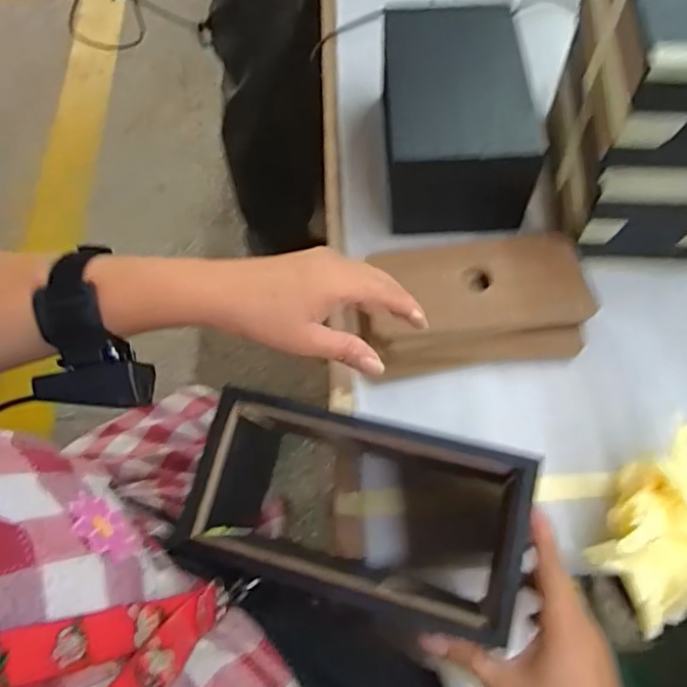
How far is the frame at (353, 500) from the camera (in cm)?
37.4
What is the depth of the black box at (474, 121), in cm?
59.7
